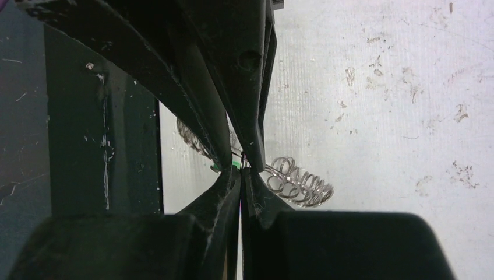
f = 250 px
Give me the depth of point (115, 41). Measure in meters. 0.074
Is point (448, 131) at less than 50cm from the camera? yep
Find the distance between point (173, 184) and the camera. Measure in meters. 0.299
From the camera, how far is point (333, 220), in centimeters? 3.4
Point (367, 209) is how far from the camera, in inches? 11.4
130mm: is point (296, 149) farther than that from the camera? yep
